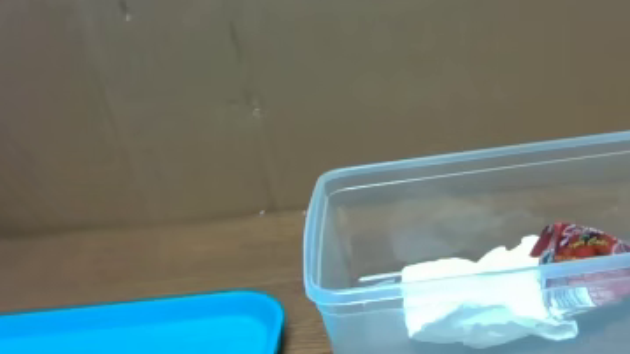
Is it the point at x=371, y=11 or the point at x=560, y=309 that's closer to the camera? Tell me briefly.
The point at x=560, y=309, it seems.

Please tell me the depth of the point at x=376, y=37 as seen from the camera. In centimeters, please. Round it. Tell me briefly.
57 cm.

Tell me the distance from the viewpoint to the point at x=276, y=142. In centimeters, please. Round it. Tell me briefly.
Depth: 63 cm.

